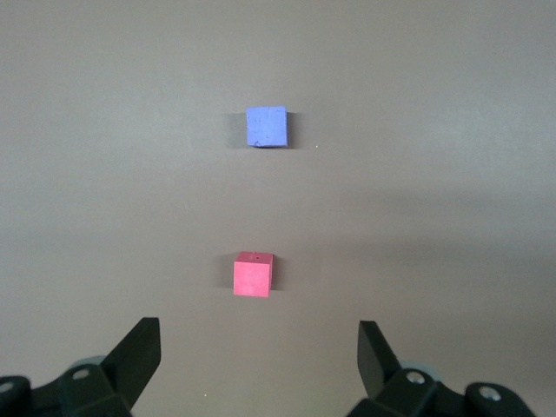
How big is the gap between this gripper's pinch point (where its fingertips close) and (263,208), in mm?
446

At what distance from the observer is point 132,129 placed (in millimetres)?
594

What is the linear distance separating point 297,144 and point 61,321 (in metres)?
0.58

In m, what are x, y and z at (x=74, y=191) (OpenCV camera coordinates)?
(-0.382, -0.038, 0.618)

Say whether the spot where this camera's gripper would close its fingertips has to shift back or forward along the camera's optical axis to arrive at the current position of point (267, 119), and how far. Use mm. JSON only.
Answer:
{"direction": "forward", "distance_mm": 357}

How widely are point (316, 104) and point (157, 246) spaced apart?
385mm

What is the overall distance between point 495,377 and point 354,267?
34.6cm

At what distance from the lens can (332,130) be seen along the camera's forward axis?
576 mm

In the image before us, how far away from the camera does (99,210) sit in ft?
2.04

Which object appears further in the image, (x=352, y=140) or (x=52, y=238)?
(x=52, y=238)

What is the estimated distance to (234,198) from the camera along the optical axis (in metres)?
0.60

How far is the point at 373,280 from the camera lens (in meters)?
0.61

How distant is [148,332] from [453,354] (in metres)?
0.66

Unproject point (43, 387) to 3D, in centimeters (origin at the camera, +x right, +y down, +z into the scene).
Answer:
(-7.4, 5.5, 10.4)

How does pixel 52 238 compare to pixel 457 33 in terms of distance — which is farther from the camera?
pixel 52 238

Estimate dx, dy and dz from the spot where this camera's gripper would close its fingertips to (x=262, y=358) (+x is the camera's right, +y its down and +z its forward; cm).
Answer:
(-2.4, 22.1, 48.7)

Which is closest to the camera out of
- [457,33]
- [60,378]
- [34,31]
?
[60,378]

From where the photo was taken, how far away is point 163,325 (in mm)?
652

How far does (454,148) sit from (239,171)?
372 mm

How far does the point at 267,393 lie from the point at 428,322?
1.120 ft

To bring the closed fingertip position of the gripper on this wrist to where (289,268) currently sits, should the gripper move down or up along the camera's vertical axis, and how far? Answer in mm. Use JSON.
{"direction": "down", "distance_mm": 42}

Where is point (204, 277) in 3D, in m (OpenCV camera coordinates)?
(-0.143, 0.123, 0.631)

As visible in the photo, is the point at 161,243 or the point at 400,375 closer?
the point at 400,375

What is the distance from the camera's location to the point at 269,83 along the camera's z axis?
0.57 metres

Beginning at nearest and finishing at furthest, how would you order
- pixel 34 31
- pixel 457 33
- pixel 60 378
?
1. pixel 60 378
2. pixel 457 33
3. pixel 34 31

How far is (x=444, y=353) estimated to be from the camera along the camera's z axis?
628 millimetres

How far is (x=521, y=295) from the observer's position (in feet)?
1.98
